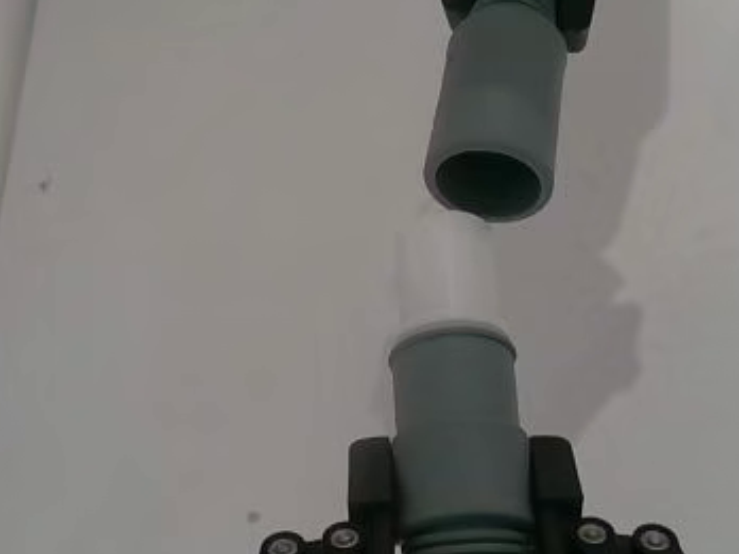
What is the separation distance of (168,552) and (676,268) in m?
0.241

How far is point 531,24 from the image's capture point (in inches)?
7.09

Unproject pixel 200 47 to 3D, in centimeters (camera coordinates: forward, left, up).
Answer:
(54.7, 10.4, 14.1)

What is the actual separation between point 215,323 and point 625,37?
240 millimetres

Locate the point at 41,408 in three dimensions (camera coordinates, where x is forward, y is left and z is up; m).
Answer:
(0.435, 0.168, -0.068)

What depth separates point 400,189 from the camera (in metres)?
0.412

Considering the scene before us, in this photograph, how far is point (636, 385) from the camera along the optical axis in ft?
1.006

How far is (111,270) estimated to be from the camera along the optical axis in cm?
47.2

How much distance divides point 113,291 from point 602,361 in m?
0.270

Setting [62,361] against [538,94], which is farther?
[62,361]

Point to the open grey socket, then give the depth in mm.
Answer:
[497,94], 167 mm

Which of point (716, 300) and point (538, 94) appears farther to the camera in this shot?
point (716, 300)

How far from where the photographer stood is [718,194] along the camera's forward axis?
335 millimetres

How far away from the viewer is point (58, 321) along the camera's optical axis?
1.528 ft

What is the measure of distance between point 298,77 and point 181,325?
16.1 centimetres

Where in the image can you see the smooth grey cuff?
(455, 406)

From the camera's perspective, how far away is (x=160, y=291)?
0.448 meters

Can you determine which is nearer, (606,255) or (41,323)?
(606,255)

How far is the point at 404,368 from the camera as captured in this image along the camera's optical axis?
0.160m
